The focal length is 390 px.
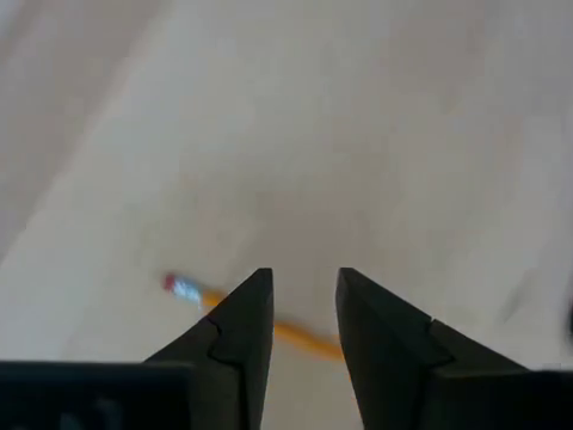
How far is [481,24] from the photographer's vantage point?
0.21 m

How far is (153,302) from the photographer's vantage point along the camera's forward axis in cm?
18.7

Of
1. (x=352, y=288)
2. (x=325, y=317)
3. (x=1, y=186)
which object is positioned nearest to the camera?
(x=352, y=288)

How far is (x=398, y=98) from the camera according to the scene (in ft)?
0.67

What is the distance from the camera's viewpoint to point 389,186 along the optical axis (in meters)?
0.21

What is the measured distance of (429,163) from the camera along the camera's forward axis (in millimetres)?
210

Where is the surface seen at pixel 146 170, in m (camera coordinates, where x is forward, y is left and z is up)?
(0.181, 0.067, 0.021)

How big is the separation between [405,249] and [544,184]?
0.09m

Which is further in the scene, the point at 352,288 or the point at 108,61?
the point at 108,61

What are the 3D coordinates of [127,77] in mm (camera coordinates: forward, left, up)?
(175, 74, 64)

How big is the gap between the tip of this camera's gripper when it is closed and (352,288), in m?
0.02

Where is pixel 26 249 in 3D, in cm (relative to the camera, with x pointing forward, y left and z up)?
(17.2, 12.2, -1.6)

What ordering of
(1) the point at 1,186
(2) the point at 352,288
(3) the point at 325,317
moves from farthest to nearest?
(3) the point at 325,317
(1) the point at 1,186
(2) the point at 352,288

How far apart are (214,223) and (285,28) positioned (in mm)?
102

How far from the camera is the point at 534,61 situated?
8.55 inches

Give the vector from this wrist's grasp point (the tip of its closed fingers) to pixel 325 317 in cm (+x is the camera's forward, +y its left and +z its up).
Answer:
(9.6, -1.8, -3.4)

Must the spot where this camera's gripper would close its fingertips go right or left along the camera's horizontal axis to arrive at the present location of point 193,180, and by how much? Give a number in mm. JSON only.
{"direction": "left", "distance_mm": 47}

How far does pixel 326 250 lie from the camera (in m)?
0.20

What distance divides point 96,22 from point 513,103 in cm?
21.6

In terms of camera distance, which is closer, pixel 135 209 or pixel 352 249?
pixel 135 209

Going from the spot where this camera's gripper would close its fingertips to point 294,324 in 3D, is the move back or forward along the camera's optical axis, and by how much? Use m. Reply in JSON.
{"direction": "forward", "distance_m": 0.093}

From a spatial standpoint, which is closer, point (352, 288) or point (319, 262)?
point (352, 288)

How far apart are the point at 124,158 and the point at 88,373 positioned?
161 mm

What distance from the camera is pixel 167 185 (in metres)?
0.18

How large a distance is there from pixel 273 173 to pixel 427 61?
0.10 metres

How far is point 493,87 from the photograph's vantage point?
0.21m
